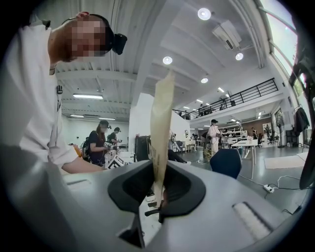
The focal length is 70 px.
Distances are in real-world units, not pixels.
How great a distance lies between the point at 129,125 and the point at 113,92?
145.2 cm

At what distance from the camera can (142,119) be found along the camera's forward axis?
350.8 centimetres

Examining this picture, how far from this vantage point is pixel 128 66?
4.668 ft

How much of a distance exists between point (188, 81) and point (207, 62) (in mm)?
2384

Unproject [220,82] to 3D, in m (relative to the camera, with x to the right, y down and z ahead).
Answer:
(4.989, -3.337, 4.524)

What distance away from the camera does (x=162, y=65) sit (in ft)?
14.39

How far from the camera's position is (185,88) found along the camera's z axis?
6928 mm

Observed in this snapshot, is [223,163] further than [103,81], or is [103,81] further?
[103,81]

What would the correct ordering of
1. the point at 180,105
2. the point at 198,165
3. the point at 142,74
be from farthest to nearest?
the point at 180,105, the point at 198,165, the point at 142,74

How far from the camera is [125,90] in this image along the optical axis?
239.3 centimetres

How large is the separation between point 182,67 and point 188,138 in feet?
17.29

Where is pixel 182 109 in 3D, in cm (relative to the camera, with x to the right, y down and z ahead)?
(327.6, -187.6, 998.9)

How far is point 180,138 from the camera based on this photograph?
468.5cm

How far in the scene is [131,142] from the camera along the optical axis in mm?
2827

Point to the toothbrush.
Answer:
(162,118)

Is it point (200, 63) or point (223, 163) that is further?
point (200, 63)

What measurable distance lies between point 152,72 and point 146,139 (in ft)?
16.82

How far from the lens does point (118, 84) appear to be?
2010 millimetres
